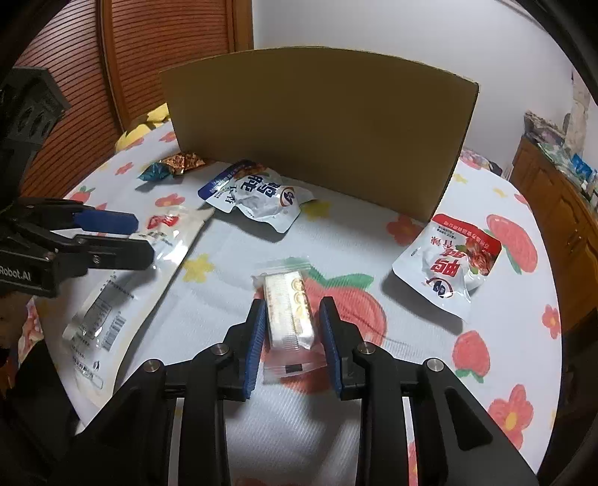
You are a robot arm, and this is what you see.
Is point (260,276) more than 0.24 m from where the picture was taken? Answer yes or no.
No.
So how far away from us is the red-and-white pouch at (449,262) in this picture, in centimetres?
Its depth is about 12.7 cm.
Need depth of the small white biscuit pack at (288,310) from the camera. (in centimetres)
Maybe 10.9 cm.
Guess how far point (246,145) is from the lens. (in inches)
It's 8.2 in away.
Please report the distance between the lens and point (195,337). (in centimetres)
About 11.8 cm from the camera.
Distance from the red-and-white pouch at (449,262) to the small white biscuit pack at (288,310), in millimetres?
My estimate is 109 mm.
